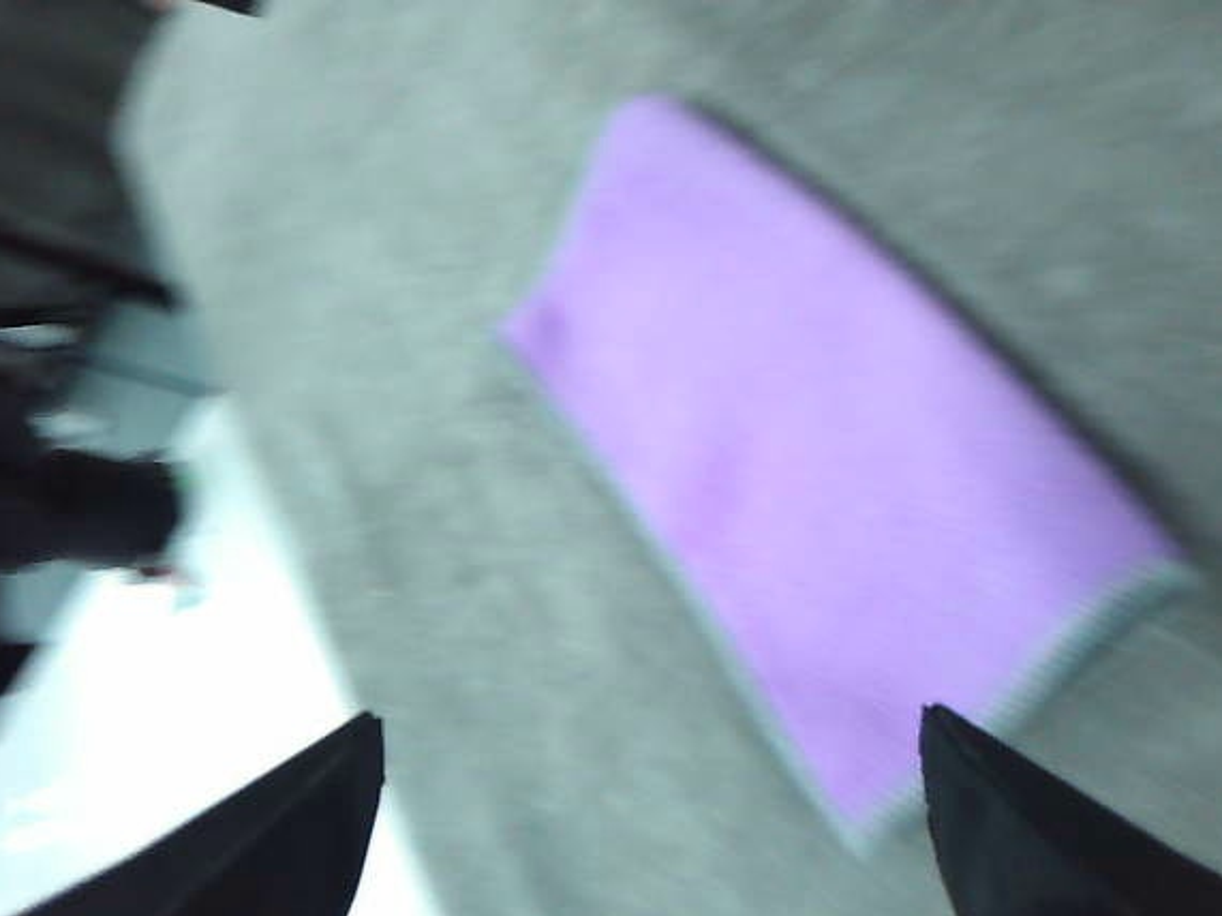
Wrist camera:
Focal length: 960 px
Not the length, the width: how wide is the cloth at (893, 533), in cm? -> 11.4 centimeters
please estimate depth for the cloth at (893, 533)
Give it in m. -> 0.264 meters
